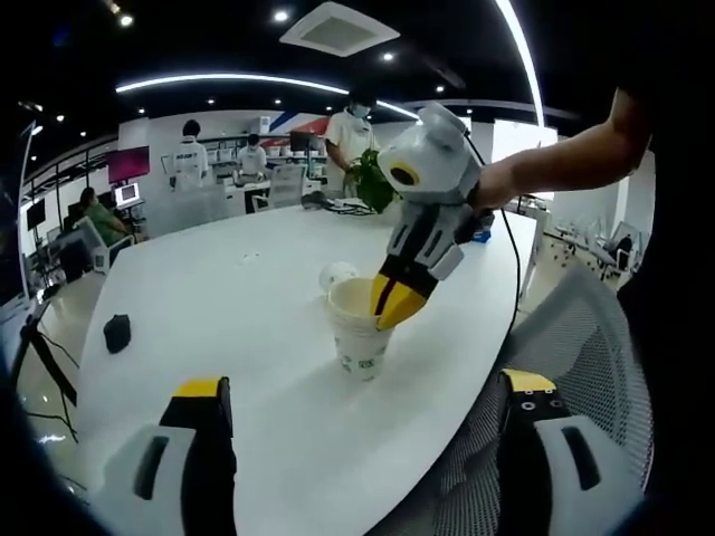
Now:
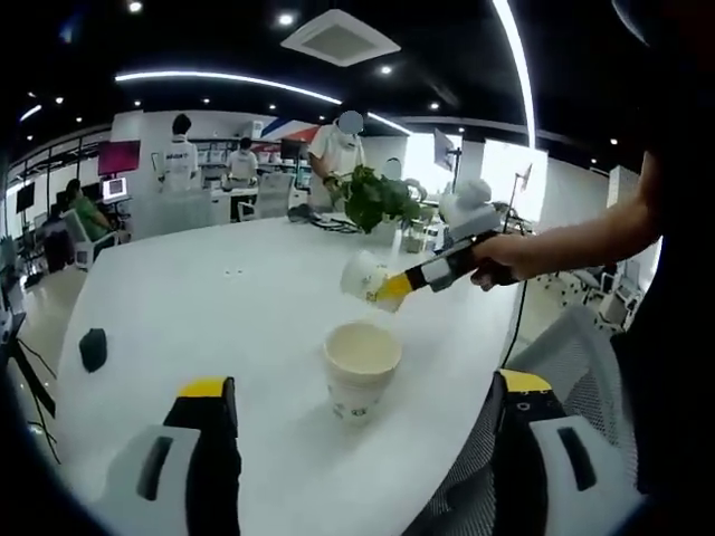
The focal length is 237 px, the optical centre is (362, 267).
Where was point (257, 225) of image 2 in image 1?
[272, 213]
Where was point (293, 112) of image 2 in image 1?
[299, 105]
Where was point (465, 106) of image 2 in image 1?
[471, 87]
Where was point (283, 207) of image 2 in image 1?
[296, 197]
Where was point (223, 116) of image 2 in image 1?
[230, 115]
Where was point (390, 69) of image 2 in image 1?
[392, 56]
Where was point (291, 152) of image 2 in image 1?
[300, 144]
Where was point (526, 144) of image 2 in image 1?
[535, 122]
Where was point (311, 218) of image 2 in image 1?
[324, 203]
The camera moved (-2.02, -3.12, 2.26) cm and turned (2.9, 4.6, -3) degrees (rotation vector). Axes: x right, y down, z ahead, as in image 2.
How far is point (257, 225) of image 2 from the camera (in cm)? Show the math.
Same point in image 1: (272, 213)
Lens distortion: too large to triangulate
Depth by eye ~ 107.1 cm
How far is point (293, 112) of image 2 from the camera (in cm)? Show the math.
Same point in image 1: (299, 105)
Lens distortion: too large to triangulate
Depth by eye ~ 492.3 cm
